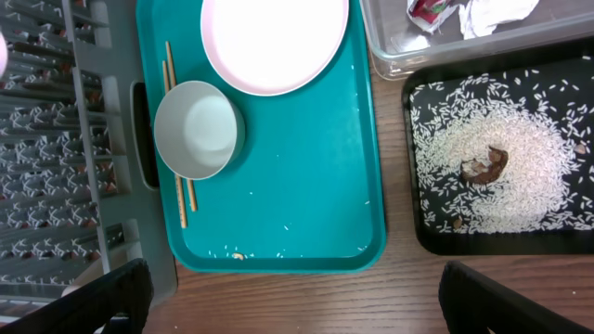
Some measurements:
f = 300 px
* **forward distance from the fingertips along the tool axis to the black tray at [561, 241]:** 16.6 cm
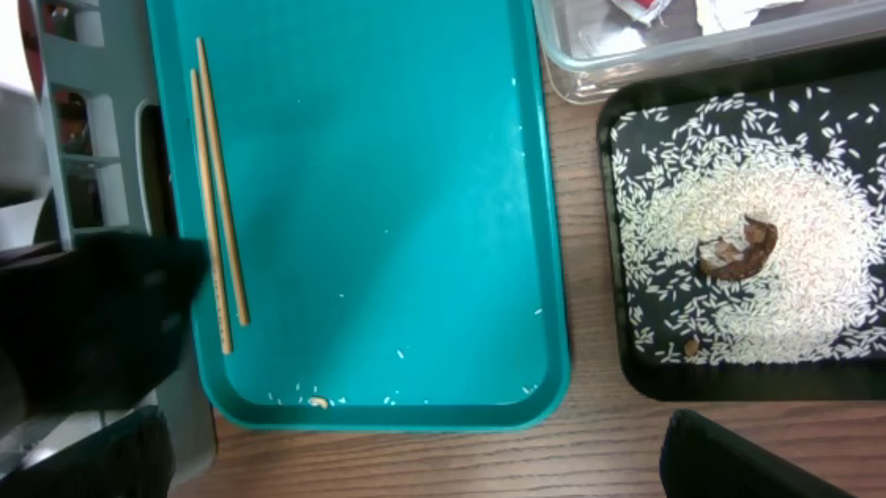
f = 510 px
* **forward distance from the fingertips along the tool axis to the black tray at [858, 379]:** 16.7 cm
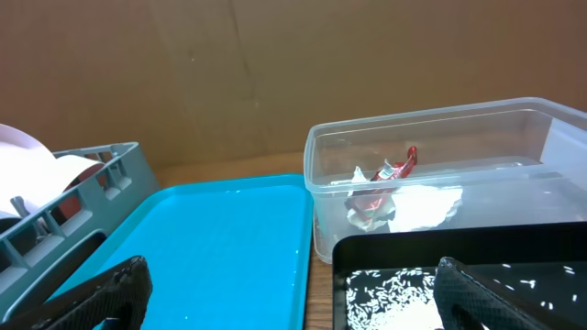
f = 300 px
* **forward distance from the fingertips along the tool axis to the black tray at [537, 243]:** 15.1 cm
